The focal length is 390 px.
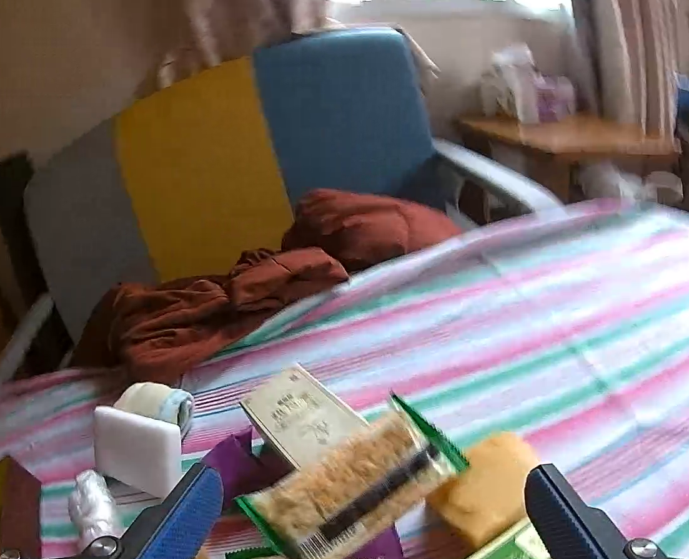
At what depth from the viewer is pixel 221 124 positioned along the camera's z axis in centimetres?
84.0

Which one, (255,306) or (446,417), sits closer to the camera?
(446,417)

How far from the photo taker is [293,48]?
83.0 cm

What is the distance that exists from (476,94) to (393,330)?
44.78 inches

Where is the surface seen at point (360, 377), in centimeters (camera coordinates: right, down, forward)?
(1.3, 8.3, 31.7)

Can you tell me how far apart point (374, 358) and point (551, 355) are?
0.16 meters

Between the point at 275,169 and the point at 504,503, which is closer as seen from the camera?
the point at 504,503

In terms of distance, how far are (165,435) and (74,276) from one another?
91.6cm

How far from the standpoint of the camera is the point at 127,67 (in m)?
0.92

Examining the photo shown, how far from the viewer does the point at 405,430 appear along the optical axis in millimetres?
192

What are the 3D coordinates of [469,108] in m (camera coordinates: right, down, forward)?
(0.407, -0.604, 1.181)

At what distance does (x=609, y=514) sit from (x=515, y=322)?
19.7 centimetres

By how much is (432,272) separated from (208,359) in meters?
0.26

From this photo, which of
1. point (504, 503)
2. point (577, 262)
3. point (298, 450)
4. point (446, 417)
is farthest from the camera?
point (577, 262)

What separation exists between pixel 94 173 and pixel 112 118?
15.1cm

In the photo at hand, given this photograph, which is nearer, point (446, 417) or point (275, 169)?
point (446, 417)

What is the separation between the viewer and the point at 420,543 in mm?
184

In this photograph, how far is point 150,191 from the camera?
858 mm

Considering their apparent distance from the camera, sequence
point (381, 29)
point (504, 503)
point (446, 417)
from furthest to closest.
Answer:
point (381, 29)
point (446, 417)
point (504, 503)

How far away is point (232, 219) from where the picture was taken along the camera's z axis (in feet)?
2.94

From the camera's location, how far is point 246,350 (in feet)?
1.25

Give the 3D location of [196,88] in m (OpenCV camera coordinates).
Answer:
(-0.366, -0.488, 0.824)

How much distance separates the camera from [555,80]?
112.2cm
